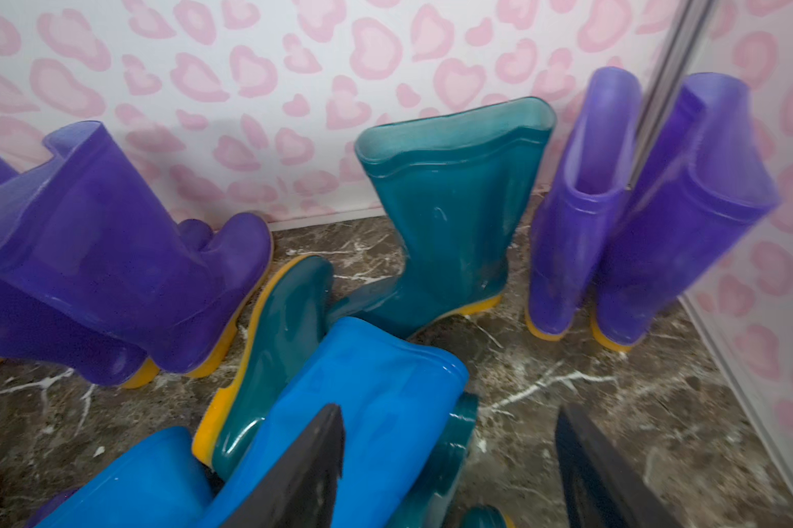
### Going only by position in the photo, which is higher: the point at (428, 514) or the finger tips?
The finger tips.

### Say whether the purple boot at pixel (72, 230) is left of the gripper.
yes

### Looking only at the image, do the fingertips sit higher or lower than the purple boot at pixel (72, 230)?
Lower.

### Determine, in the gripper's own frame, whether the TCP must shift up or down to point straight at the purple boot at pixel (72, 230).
Down.

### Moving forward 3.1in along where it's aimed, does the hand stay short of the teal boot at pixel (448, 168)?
yes

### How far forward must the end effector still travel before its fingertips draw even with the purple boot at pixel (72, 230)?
7.6in.

